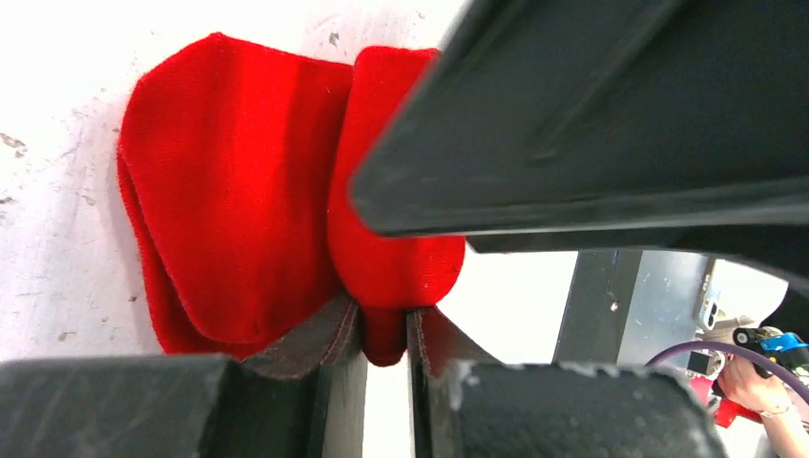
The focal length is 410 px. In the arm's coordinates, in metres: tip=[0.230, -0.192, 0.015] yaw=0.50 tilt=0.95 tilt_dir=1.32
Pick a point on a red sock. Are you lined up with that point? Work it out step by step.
Red sock: at (397, 272)
Where the gripper would land if lowered vertically: (369, 273)
Gap right in the image ≈ -0.025 m (as if seen from straight overhead; perspective puts the point's pixel right of the landing spot)
Gap up in the image ≈ 0.017 m
Image right, in the arm's axes = (cos(yaw), sin(yaw)) = (cos(0.50), sin(0.50)) = (0.878, 0.479)
Image up, in the arm's axes = (-sin(yaw), cos(yaw)) = (-0.479, 0.878)
Move = gap right * image right + gap up * image up = -0.025 * (0.878, 0.479) + 0.017 * (-0.479, 0.878) = (-0.030, 0.003) m
Target = tip + move = (0.230, -0.192) + (-0.030, 0.003) = (0.200, -0.189) m
Length of the move = sqrt((-0.030)^2 + 0.003^2) = 0.030 m
Lined up (within 0.02 m)? 0.030 >= 0.02, so no
